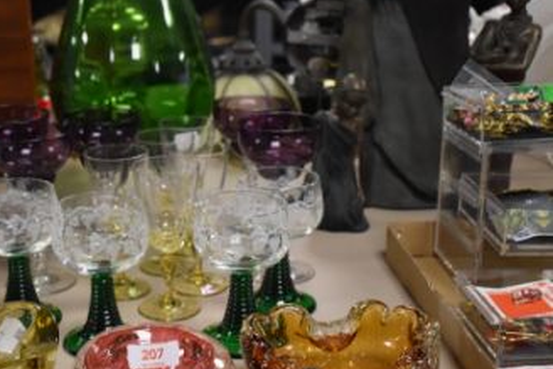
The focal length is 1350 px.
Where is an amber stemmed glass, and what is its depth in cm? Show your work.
Pixel: (203, 184)
Opposite edges: (196, 118), (203, 295)
Size in pixels = √((203 − 196)² + (295 − 118)²) = 177 px
Actual size ≈ 17.0 cm
Depth = focal length × actual size / size in pixels = 1350 × 17.0 / 177 = 129.7 cm
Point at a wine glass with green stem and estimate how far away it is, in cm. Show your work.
Pixel: (240, 248)
Opposite edges: (230, 354), (246, 189)
Size in pixels = √((246 − 230)² + (354 − 189)²) = 166 px
Actual size ≈ 14.0 cm
Depth = focal length × actual size / size in pixels = 1350 × 14.0 / 166 = 113.9 cm
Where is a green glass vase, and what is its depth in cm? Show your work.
Pixel: (132, 51)
Opposite edges: (61, 34), (211, 71)
Size in pixels = √((211 − 61)² + (71 − 34)²) = 154 px
Actual size ≈ 16.9 cm
Depth = focal length × actual size / size in pixels = 1350 × 16.9 / 154 = 148.1 cm
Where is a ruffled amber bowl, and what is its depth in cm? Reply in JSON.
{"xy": [344, 366], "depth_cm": 108.9}
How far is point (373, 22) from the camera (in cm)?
139.5
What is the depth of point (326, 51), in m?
1.535
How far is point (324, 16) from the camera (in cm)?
153.6
